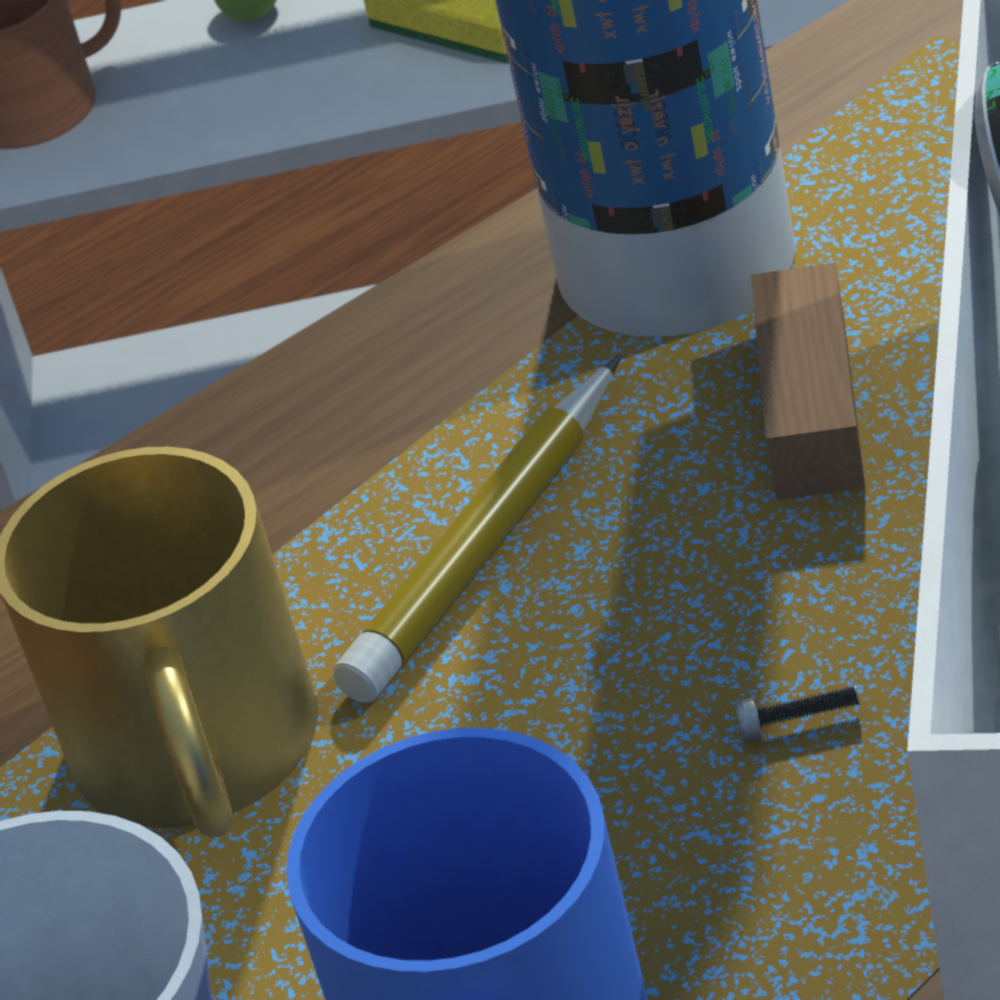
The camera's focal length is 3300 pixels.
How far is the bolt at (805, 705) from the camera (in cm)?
89.3
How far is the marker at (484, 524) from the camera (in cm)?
92.4
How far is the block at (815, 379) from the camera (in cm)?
95.3
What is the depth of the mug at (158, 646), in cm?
88.2
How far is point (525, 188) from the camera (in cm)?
242.9
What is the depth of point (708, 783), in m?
0.874
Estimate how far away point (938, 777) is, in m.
0.709
